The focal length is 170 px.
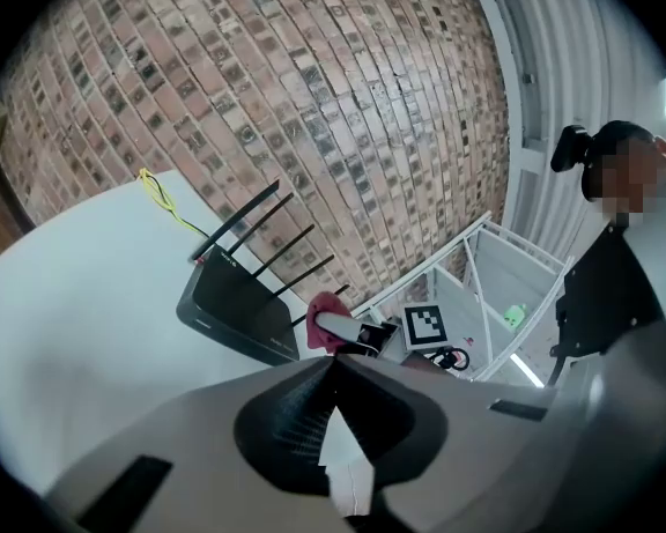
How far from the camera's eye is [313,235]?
0.64 m

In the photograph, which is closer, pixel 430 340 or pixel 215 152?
pixel 430 340

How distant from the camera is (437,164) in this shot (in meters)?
0.65

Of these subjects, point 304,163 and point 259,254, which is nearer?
point 304,163

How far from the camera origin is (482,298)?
652mm

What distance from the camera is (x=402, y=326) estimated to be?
0.695ft

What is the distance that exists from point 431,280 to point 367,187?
78.3 centimetres

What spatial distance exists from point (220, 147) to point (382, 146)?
52.3 cm

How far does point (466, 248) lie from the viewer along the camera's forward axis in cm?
85.0

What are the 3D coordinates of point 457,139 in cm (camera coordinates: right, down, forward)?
(58.3, -60.2, 60.7)

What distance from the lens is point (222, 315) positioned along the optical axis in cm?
23.1

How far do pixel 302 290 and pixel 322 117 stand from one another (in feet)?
2.17

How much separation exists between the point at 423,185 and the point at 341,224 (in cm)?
42.7

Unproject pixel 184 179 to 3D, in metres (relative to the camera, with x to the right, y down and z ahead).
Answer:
(-0.426, -0.247, 0.384)

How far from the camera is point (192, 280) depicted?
0.24m

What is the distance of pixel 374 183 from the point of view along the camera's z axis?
61.0 centimetres

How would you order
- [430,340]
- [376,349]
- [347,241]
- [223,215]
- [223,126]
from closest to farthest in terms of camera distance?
[430,340], [376,349], [223,126], [223,215], [347,241]

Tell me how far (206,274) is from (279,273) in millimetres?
433

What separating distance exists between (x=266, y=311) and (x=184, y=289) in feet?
0.55

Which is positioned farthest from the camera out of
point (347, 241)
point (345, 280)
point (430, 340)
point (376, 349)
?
point (345, 280)

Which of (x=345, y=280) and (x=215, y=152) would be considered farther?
(x=345, y=280)

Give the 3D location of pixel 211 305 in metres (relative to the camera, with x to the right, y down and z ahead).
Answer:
(-0.174, 0.056, 0.219)

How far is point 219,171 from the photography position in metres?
0.42
